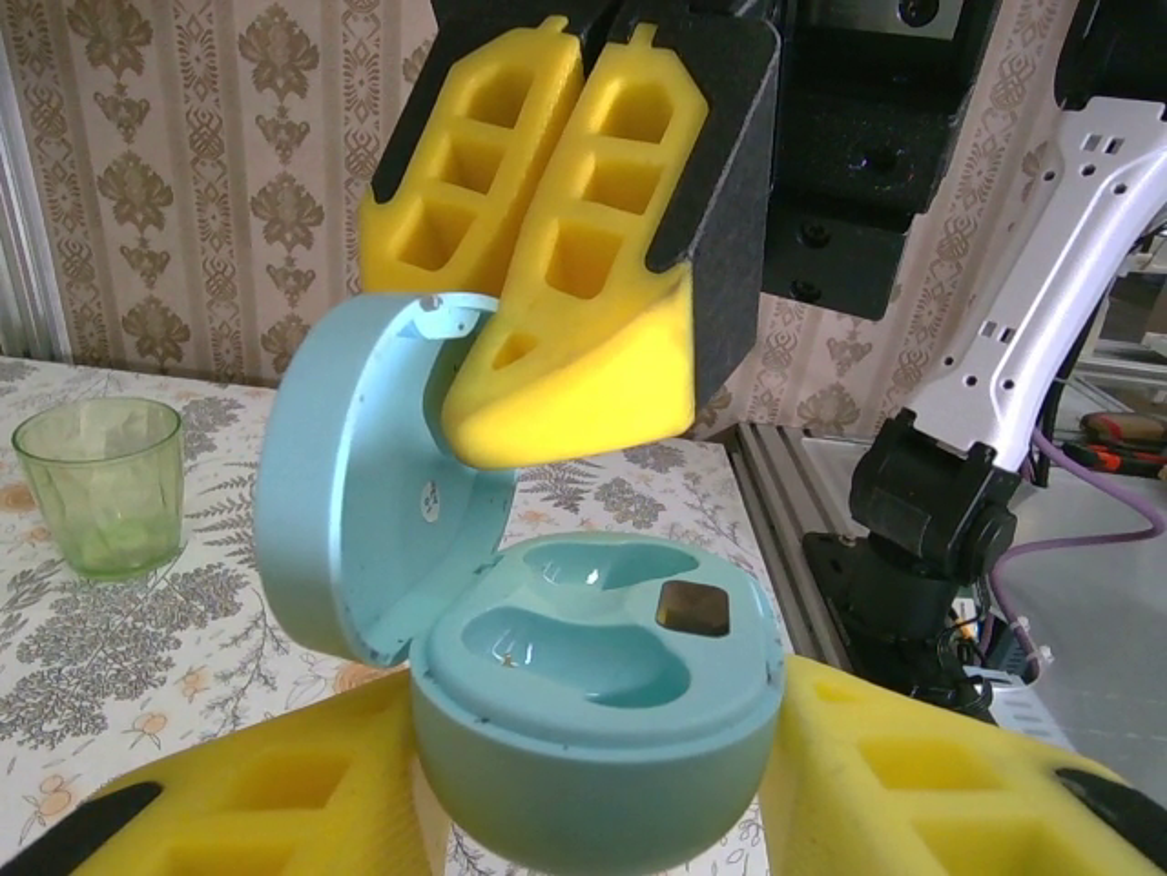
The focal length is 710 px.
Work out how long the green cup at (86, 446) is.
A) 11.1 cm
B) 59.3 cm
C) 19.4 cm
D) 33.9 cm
A

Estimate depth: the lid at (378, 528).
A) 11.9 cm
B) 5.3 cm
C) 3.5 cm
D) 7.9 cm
D

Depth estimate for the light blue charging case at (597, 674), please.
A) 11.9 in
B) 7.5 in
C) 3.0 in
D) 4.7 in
C

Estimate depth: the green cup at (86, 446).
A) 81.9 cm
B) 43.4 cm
B

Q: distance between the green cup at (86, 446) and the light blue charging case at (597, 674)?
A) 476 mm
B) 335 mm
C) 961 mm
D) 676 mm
A

